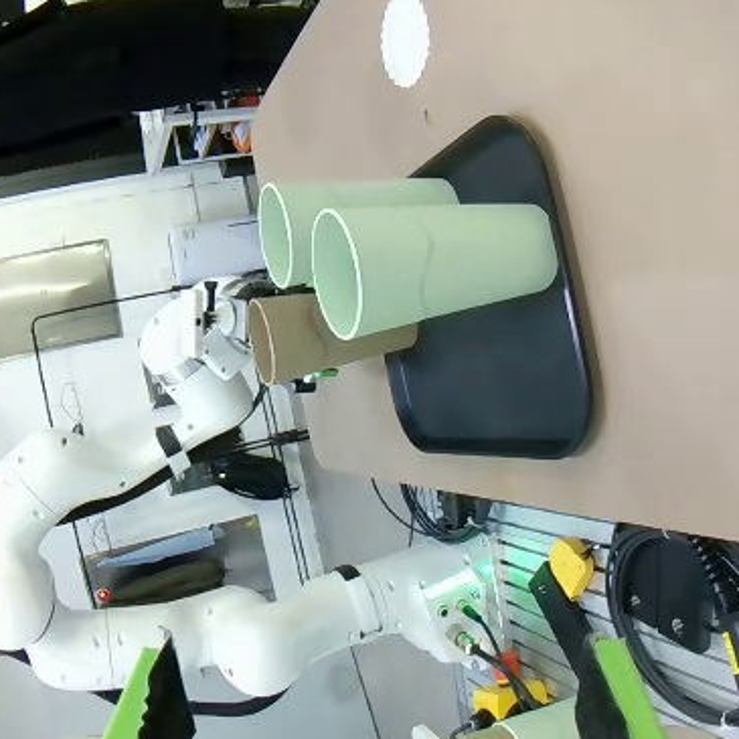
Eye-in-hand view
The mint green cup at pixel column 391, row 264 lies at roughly 44 centimeters from the camera.
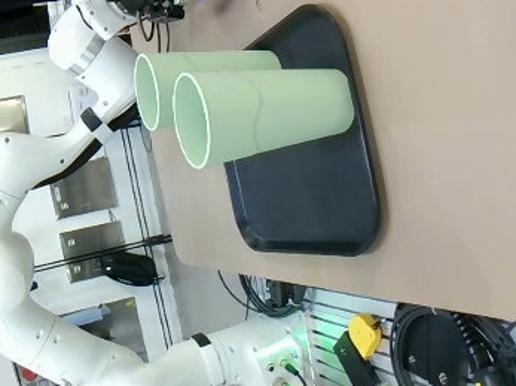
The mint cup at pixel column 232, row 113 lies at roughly 44 centimeters from the camera.
